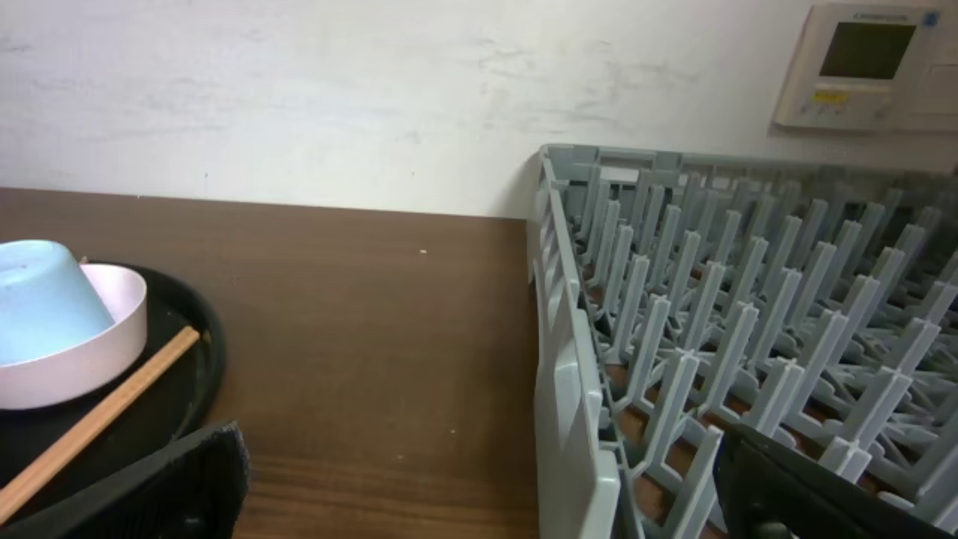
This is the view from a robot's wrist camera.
How much lateral travel brings the tool tip in line with the bowl at <45, 381>?
A) left 0.266 m
B) right 0.266 m
Answer: A
Report the depth value at the bowl at <45, 381>.
A) 0.038 m
B) 0.075 m
C) 0.150 m
D) 0.297 m
Answer: D
By how much, and which way, is the light-blue cup off to the side of the gripper?
A) left 0.267 m
B) right 0.267 m
Answer: A
how far is the light-blue cup in front of gripper along the direction its pointing
A) 0.092 m
B) 0.274 m
C) 0.190 m
D) 0.132 m
Answer: C
